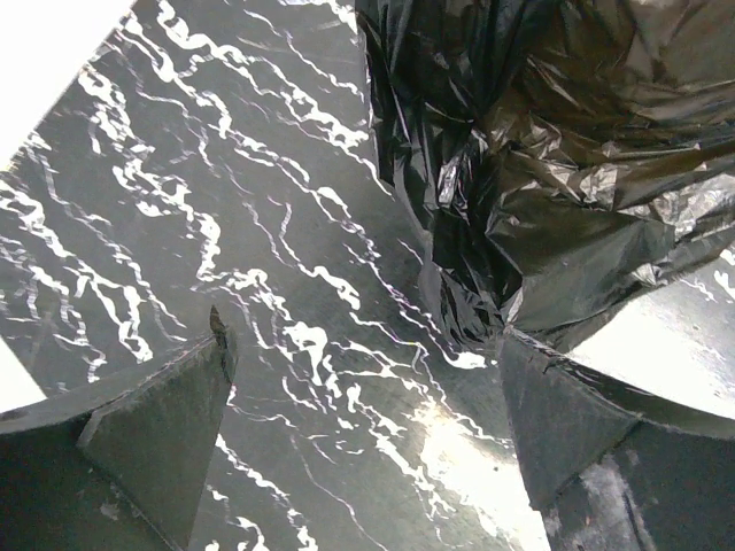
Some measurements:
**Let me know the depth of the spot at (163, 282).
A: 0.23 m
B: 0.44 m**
B

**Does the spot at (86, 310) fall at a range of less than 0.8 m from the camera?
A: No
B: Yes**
B

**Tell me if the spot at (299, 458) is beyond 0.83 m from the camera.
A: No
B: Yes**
A

